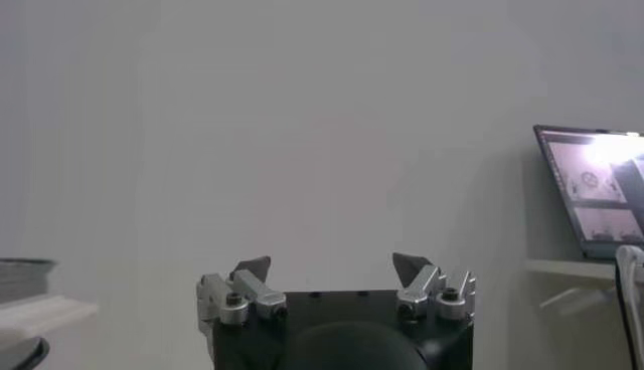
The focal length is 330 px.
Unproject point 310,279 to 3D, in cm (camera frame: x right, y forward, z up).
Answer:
(-2.3, 54.2, -14.4)

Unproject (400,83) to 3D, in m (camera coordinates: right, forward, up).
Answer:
(0.142, 0.615, 0.199)

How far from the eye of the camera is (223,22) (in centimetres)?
55.7

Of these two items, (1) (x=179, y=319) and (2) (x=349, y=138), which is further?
(2) (x=349, y=138)

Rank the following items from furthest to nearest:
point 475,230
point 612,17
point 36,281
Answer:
point 612,17, point 475,230, point 36,281

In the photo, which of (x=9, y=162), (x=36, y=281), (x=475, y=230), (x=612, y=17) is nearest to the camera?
(x=36, y=281)

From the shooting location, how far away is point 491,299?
59.0 centimetres

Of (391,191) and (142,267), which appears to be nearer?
(142,267)

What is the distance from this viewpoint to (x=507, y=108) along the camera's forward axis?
658mm

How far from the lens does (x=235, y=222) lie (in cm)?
53.0

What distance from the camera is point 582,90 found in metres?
0.70

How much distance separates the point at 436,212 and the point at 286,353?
520 millimetres

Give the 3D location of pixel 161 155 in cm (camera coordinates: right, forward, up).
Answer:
(-25.6, 51.8, 5.6)

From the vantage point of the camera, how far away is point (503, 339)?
22.95 inches

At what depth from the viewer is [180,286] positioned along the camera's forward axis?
1.661 feet

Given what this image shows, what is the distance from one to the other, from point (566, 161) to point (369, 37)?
1.400 feet

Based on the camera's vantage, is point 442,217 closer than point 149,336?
No

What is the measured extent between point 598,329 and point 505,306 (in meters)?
0.13

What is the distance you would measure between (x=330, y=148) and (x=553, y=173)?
401mm

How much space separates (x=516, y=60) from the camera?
678 mm

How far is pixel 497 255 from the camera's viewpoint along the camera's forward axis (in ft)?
1.99

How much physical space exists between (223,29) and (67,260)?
0.43 metres

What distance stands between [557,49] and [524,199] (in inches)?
13.66
